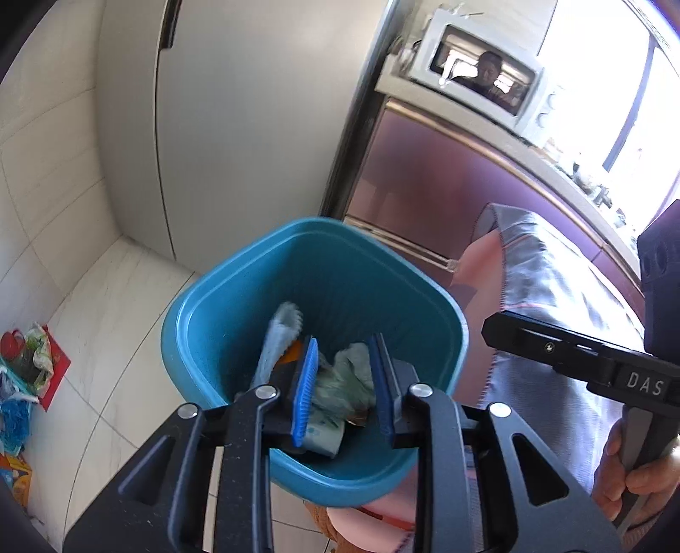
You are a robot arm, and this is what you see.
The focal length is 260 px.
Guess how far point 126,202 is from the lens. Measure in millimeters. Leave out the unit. 711
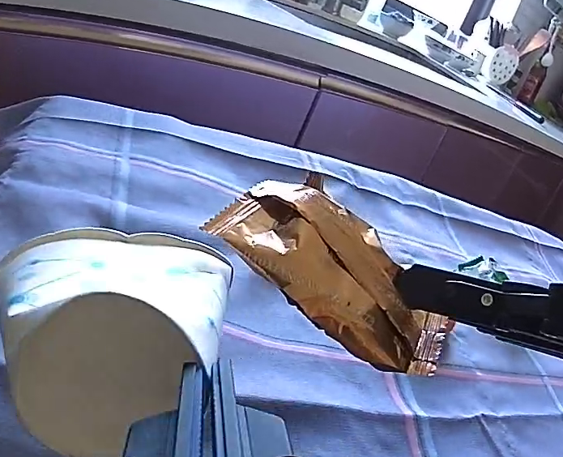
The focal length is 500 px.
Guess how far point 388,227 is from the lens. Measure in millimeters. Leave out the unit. 442
